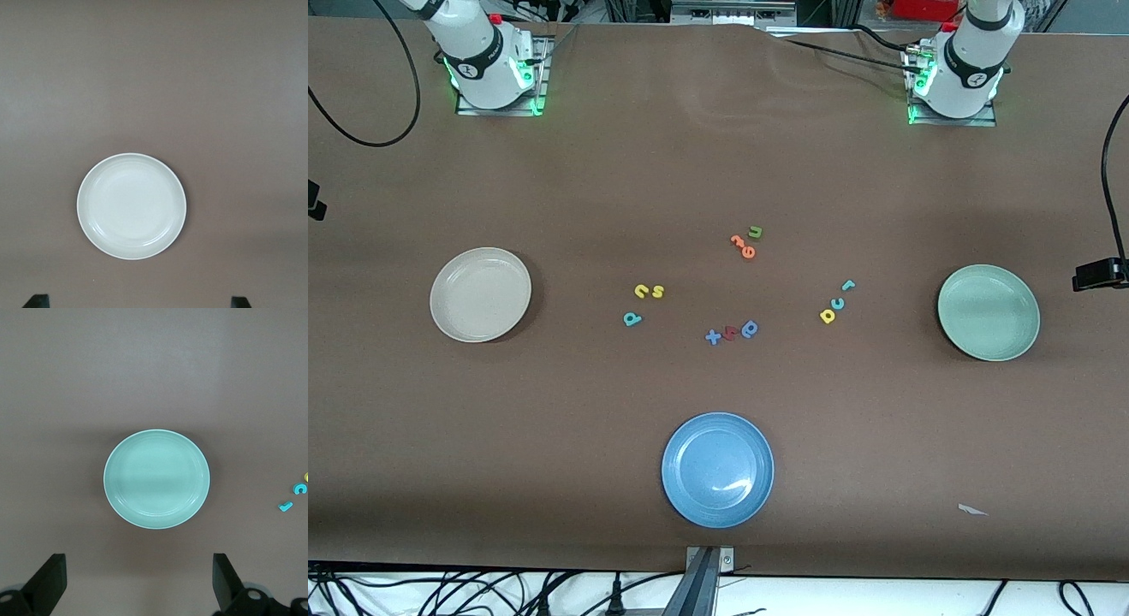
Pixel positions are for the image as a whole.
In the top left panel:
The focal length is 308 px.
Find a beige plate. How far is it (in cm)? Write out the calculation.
Location: (131, 206)
Edges: (76, 206), (187, 206)
Size in pixels = 187 - 76 = 111 px
Physical size: about 20.1 cm
Distance from the camera = focal length * physical size / size in pixels = 308 * 20.1 / 111 = 55.8 cm
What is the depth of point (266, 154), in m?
0.56
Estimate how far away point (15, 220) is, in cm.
59.2
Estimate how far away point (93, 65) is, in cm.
53.8
